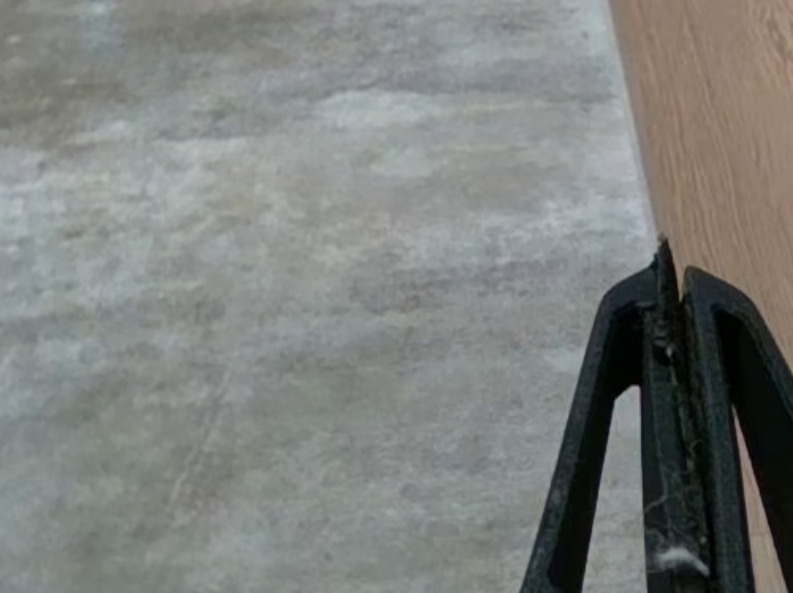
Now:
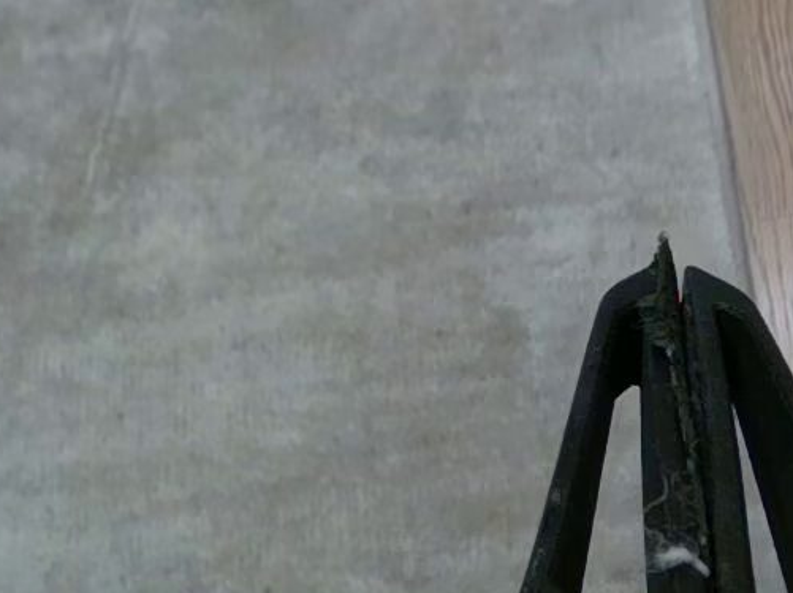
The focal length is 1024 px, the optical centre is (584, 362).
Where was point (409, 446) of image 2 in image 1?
out of view
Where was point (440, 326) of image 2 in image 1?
out of view
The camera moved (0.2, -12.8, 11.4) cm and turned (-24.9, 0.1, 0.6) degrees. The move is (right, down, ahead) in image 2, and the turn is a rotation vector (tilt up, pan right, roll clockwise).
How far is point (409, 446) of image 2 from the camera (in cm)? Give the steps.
Match in image 1: out of view, so can't triangulate
Estimated depth ~ 68.9 cm
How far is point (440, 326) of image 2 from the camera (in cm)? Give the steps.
Match in image 1: out of view, so can't triangulate
Estimated depth ~ 71.0 cm
